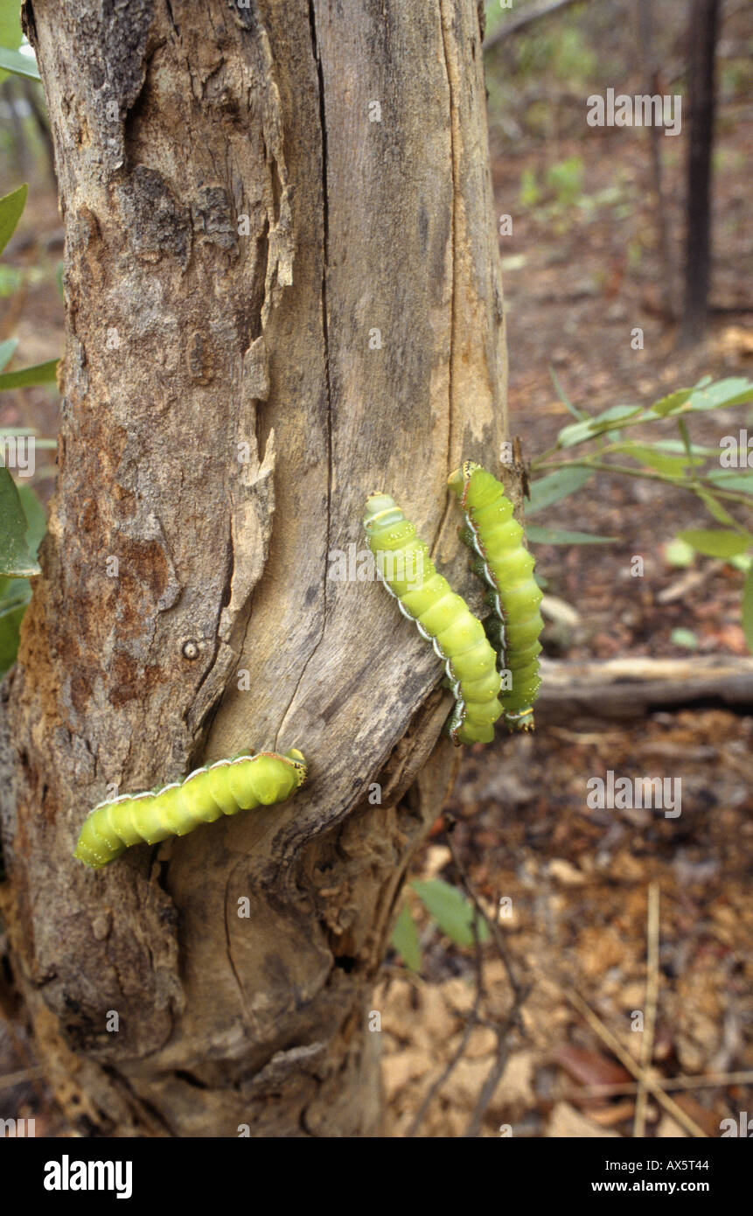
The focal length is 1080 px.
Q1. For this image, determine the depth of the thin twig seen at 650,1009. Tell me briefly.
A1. Close to 23.8 inches.

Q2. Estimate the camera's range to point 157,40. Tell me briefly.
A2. 11.8 inches.

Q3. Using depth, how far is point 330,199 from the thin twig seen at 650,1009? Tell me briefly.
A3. Just about 18.7 inches.

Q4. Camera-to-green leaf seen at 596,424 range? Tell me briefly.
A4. It's 17.4 inches away.

